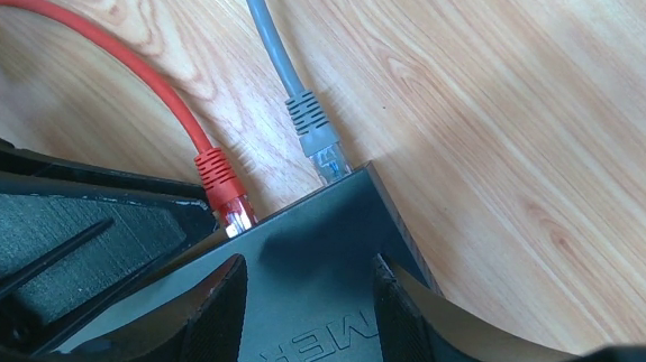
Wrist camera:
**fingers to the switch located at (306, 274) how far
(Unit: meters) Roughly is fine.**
0.01 m

